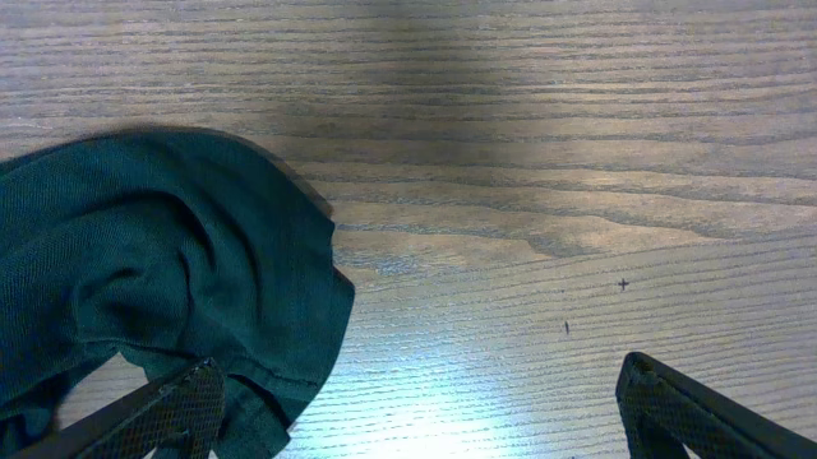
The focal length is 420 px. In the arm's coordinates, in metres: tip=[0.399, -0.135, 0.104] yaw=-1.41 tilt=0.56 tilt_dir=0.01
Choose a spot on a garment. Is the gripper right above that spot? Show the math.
Garment: pixel (166, 244)
Going straight down, the gripper lands at: (387, 320)
Error right in the image ≈ -0.095 m
Error up in the image ≈ 0.035 m
Image right, in the arm's axes = (cos(yaw), sin(yaw)) = (cos(-1.41), sin(-1.41)) = (0.160, -0.987)
Image up, in the arm's axes = (-sin(yaw), cos(yaw)) = (0.987, 0.160)
Move = error right · image right + error up · image up = -0.095 · (0.160, -0.987) + 0.035 · (0.987, 0.160) = (0.019, 0.099) m
Target = tip + move = (0.399, -0.135) + (0.019, 0.099) = (0.418, -0.036) m
Length of the move = √(0.019² + 0.099²) = 0.101 m
Lined up (within 0.02 m)? 0.101 ≥ 0.02, so no
